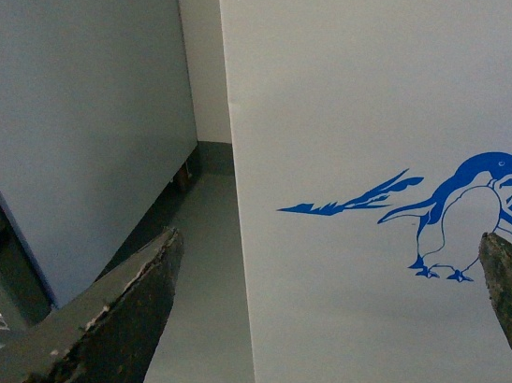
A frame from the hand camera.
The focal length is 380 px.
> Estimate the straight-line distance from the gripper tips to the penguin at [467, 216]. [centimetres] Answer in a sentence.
Measured at the fingertips, my distance to the penguin at [467, 216] is 23.0 cm.
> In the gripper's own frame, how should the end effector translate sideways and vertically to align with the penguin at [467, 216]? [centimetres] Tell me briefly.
The gripper should go 12.6 cm right and 11.3 cm down.
